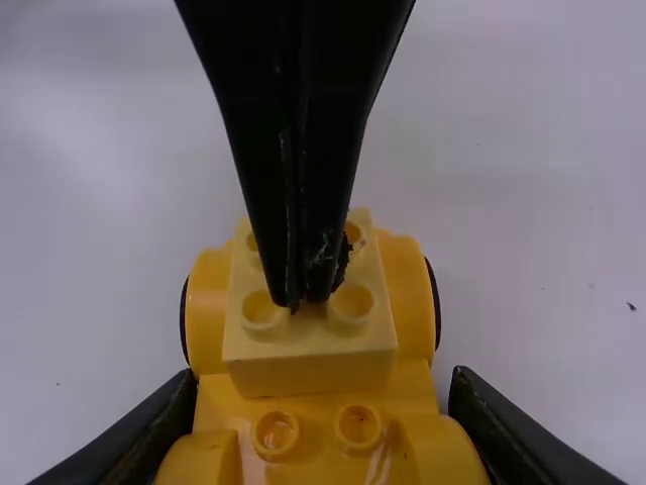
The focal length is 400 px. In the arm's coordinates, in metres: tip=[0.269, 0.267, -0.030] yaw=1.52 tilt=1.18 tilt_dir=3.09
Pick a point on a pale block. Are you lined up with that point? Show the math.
Pale block: pixel (308, 367)
Going straight down, the gripper lands at: (327, 392)
Error right in the image ≈ -0.003 m
Error up in the image ≈ -0.003 m
Image right, in the arm's axes = (cos(yaw), sin(yaw)) = (cos(1.52), sin(1.52)) = (0.051, 0.999)
Image up, in the arm's axes = (-sin(yaw), cos(yaw)) = (-0.999, 0.051)
Move = error right · image right + error up · image up = -0.003 · (0.051, 0.999) + (-0.003) · (-0.999, 0.051) = (0.003, -0.003) m
Goal = tip + move = (0.269, 0.267) + (0.003, -0.003) = (0.272, 0.264) m
Distance to move = √(0.003² + (-0.003)²) = 0.004 m
Lined up (within 0.02 m)? 0.004 < 0.02, so yes
